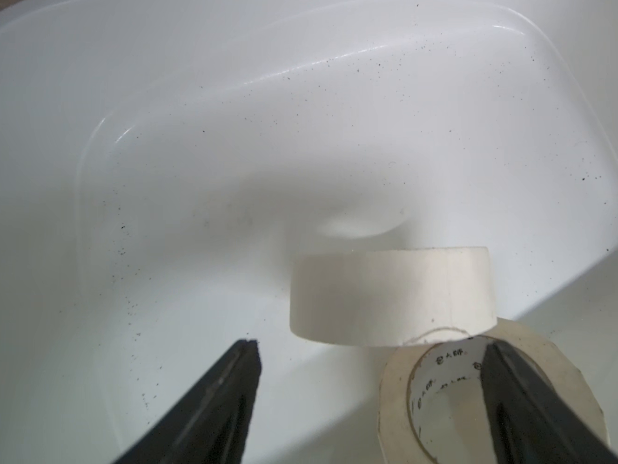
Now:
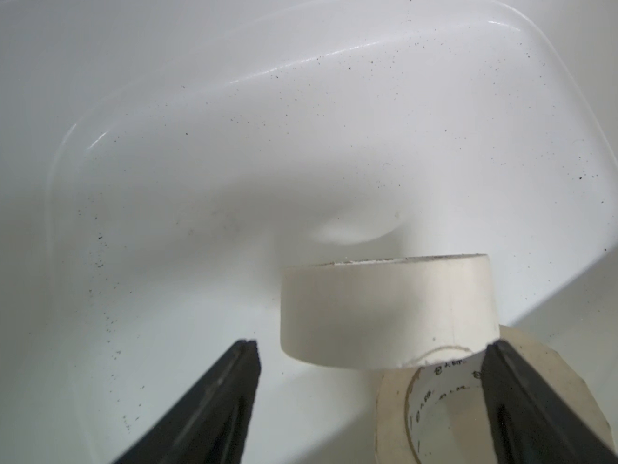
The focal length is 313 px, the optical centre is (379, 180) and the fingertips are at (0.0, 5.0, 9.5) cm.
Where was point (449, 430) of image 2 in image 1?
[450, 420]
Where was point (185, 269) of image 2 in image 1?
[200, 258]
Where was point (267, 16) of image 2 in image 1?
[278, 21]
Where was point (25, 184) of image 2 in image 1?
[56, 176]
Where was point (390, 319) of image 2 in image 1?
[392, 301]
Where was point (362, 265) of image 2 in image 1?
[367, 253]
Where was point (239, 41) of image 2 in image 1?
[253, 45]
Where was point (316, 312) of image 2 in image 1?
[323, 295]
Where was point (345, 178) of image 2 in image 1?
[352, 175]
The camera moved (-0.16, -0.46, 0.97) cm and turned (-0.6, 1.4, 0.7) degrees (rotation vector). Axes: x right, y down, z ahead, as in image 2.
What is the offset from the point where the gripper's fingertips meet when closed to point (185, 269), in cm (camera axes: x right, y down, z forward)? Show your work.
Same point in image 1: (200, 258)
Lens distortion: small
Corrected for the turn = (200, 258) rotated by (0.6, -1.4, -0.7) degrees = (191, 258)
Disparity in y = 258 - 269 = -11 px
Pixels from centre = 258 - 180 = 78 px
Depth = (focal length × move down - pixels from centre × move ahead) / disparity = (313 × (-0.46) - 78 × 0.97) / (-11) = (-143.98 - 75.66) / (-11) = -219.64 / (-11) = 20.0 cm
Right of the camera ≈ -12.4 cm
Down from the camera ≈ 5.3 cm
From the fingertips = (right, down, depth) - fingertips = (-12.4, 5.3, 20.0) - (0.0, 5.0, 9.5) = (-12.4, 0.3, 10.5) cm
Between the fingers? no
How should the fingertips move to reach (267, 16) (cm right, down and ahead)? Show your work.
Same point in image 1: (278, 21)
Lens distortion: small
Corrected for the turn = (278, 21) rotated by (0.6, -1.4, -0.7) degrees = (267, 17)
Disparity in y = 17 - 16 = 1 px, too small to triangulate
Depth by eye ≈ 19.7 cm
Right of the camera ≈ -7.0 cm
Down from the camera ≈ -9.7 cm
From the fingertips = (right, down, depth) - fingertips = (-7.0, -9.7, 19.7) - (0.0, 5.0, 9.5) = (-7.0, -14.7, 10.2) cm
Between the fingers? no
